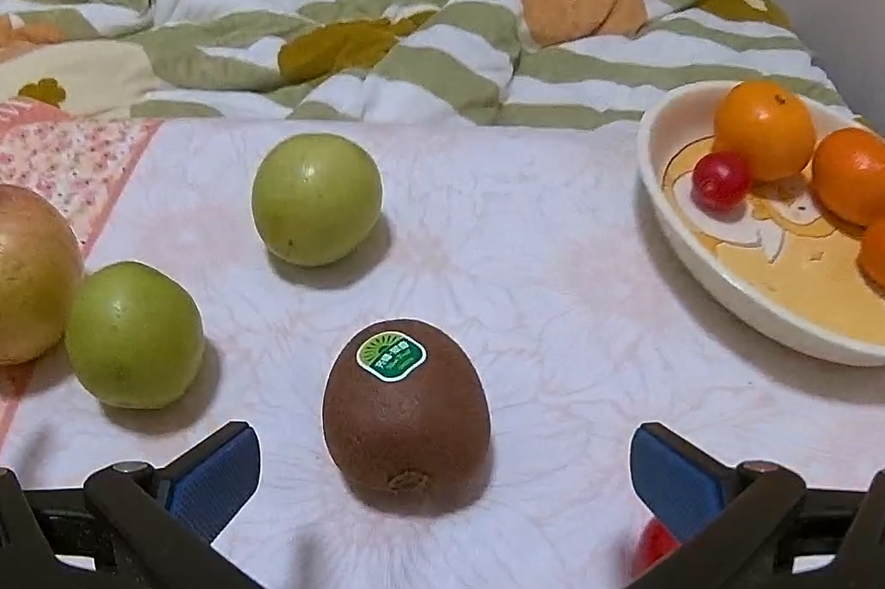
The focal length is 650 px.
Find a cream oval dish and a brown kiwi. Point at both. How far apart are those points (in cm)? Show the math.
Cream oval dish: pixel (777, 313), depth ≈ 22.1 cm
Brown kiwi: pixel (405, 414), depth ≈ 18.4 cm
Difference across the image ≈ 14.0 cm
Depth difference = 22.1 − 18.4 = 3.7 cm
Straight-line distance = √(difference across the image² + depth difference²) = √(14.0² + 3.7²) = 14.5 cm
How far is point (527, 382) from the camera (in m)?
0.238
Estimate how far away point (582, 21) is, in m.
0.825
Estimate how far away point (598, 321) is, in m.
0.259
